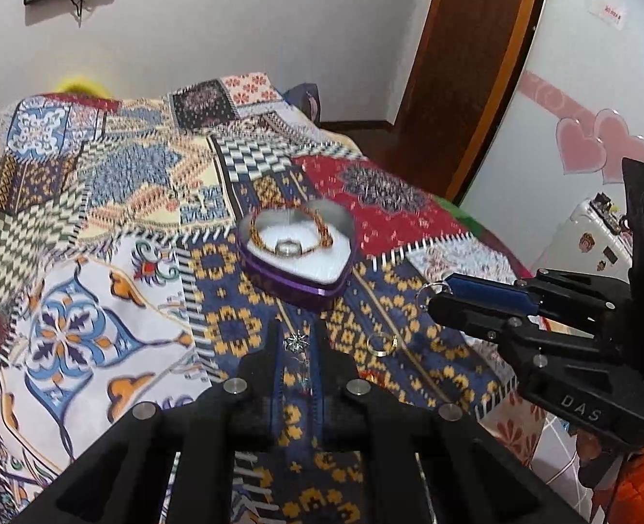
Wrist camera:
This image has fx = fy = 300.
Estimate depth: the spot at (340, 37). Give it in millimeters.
1371 mm.
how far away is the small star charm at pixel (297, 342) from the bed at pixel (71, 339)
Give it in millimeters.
158 mm.
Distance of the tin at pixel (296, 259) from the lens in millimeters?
232 mm.
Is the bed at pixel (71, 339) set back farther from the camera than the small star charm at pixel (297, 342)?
Nope.
